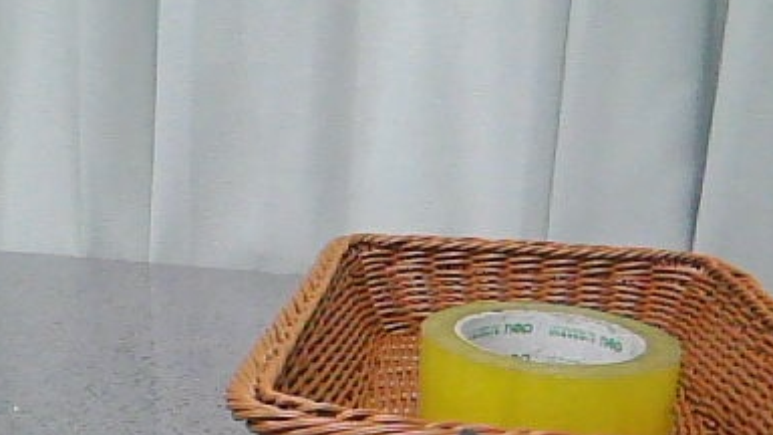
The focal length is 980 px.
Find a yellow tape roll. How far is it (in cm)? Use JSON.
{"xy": [502, 365], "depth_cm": 37.8}
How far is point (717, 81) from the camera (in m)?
0.750
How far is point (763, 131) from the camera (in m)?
0.752
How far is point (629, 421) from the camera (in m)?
0.382
